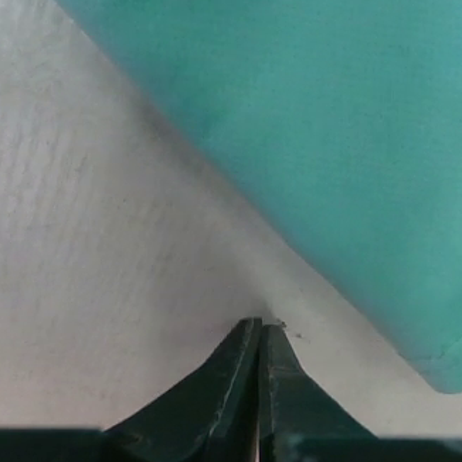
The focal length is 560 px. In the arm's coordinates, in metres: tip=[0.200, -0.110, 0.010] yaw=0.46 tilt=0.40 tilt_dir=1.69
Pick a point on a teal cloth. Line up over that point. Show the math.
Teal cloth: at (457, 108)
Where the gripper would land: (259, 330)
Gap right in the image ≈ 0.044 m
Gap up in the image ≈ 0.060 m
Image right, in the arm's axes = (cos(yaw), sin(yaw)) = (cos(0.46), sin(0.46)) = (0.896, 0.444)
Image up, in the arm's axes = (-sin(yaw), cos(yaw)) = (-0.444, 0.896)
Move = gap right × image right + gap up × image up = 0.044 × (0.896, 0.444) + 0.060 × (-0.444, 0.896) = (0.013, 0.073) m
New position = tip + move = (0.200, -0.110) + (0.013, 0.073) = (0.213, -0.037) m
Length of the move = √(0.013² + 0.073²) = 0.074 m
Lined up already (within 0.02 m)? 0.074 ≥ 0.02, so no
